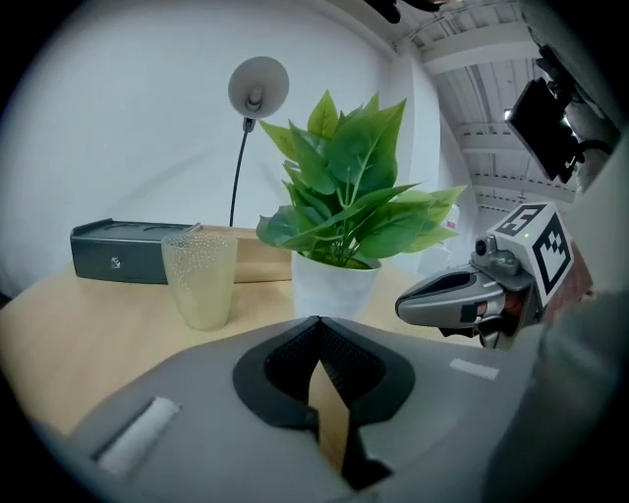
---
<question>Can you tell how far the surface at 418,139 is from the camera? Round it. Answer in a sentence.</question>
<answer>I'd estimate 30 inches.</answer>
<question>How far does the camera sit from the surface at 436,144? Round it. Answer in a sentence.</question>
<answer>It's roughly 35 inches from the lens.</answer>
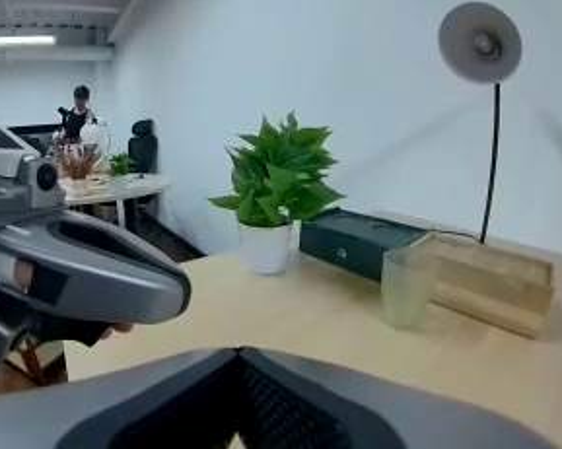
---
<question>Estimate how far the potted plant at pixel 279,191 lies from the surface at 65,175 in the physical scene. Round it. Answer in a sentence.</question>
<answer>That's roughly 47 inches.</answer>
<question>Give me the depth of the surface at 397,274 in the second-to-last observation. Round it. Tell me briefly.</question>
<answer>Estimated at 18 inches.</answer>
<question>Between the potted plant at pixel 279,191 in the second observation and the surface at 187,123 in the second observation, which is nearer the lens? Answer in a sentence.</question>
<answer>That's the potted plant at pixel 279,191 in the second observation.</answer>
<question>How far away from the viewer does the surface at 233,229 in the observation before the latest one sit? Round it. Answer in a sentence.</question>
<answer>The surface at 233,229 in the observation before the latest one sits about 12 inches away.</answer>
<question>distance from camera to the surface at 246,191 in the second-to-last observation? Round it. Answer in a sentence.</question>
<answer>I'd say 24 inches.</answer>
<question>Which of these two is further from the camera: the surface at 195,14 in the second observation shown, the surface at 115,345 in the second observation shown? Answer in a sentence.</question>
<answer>The surface at 195,14 in the second observation shown lies farther out.</answer>
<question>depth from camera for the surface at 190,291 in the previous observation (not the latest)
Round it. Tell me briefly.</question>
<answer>Around 5 inches.</answer>
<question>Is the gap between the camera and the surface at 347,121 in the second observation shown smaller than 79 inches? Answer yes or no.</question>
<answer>yes</answer>
